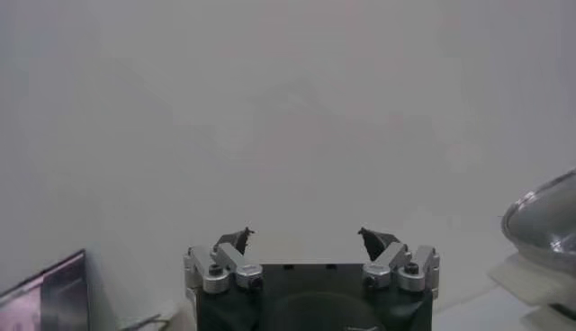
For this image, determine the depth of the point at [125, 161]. 731mm
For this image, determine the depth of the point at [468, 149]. 654mm
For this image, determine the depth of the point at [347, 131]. 676mm
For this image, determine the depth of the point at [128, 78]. 724mm
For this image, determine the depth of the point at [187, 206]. 711mm
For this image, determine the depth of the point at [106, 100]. 732mm
